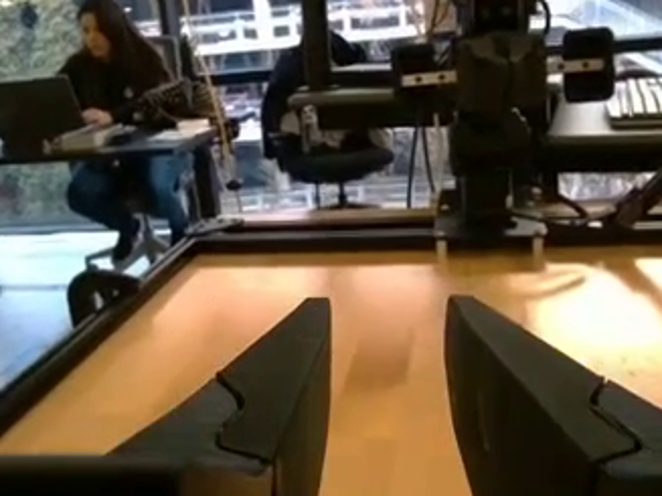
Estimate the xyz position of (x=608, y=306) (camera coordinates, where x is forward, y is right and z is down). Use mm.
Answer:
(601, 253, 53)

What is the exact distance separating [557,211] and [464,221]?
0.118m

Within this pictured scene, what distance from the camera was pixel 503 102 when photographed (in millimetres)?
529

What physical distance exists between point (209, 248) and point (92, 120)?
1.710 m

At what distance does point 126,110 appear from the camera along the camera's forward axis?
2402mm

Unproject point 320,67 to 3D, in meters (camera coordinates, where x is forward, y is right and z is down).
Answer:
(1.168, -0.018, -0.325)

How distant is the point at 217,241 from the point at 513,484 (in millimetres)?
764

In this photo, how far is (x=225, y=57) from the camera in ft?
11.418

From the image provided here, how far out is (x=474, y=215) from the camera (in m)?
0.757

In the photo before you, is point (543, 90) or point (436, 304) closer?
point (543, 90)

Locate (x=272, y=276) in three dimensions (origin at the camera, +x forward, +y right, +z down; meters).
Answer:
(0.749, -0.067, 0.031)

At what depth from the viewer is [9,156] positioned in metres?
2.173

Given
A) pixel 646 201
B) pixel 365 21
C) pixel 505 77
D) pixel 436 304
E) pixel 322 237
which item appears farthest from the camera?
pixel 365 21

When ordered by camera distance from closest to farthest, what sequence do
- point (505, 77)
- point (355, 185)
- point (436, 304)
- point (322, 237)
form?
point (505, 77) < point (436, 304) < point (322, 237) < point (355, 185)

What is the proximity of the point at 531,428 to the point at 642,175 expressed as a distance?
98.0 cm

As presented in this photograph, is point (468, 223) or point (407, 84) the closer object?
point (407, 84)

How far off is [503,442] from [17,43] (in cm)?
406.9

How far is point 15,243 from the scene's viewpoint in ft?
12.796

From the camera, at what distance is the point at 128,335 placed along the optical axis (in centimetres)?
63.7

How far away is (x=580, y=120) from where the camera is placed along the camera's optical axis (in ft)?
3.408

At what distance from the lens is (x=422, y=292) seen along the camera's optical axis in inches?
26.28

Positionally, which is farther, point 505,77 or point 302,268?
point 302,268

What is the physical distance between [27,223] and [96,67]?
5.360ft
